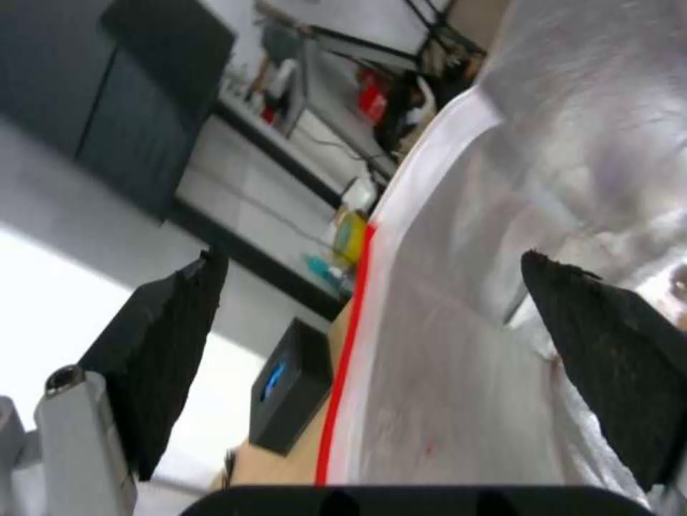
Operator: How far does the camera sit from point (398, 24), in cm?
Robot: Around 286.0cm
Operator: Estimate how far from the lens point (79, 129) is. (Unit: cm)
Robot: Around 68.3cm
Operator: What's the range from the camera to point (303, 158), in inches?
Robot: Around 65.2in
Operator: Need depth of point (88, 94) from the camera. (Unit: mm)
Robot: Around 723mm
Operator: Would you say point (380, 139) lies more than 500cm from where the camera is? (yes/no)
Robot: No
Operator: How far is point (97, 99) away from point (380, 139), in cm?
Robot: Around 196.1cm
